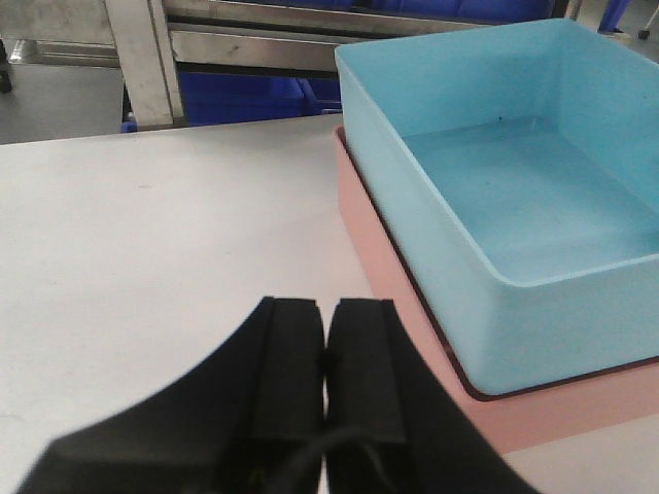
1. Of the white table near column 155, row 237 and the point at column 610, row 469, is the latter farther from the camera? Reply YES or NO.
NO
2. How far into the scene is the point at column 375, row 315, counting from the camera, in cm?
Roughly 10.9cm from the viewpoint.
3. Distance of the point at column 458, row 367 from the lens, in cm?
Depth: 27.7cm.
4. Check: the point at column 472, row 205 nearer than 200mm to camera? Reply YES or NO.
NO
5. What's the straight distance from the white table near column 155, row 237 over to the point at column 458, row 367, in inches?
approx 11.9in
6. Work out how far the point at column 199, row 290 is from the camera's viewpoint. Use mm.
Approximately 426mm.
